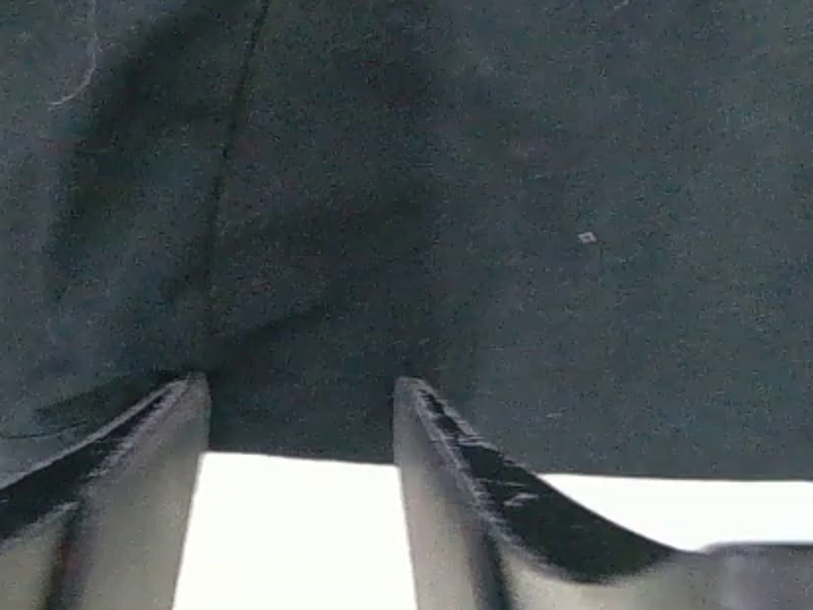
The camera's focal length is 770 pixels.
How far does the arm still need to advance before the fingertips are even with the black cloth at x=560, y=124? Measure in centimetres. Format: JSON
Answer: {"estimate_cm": 2.4}
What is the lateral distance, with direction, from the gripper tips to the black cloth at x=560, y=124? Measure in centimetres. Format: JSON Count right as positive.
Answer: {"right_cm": 4.4}
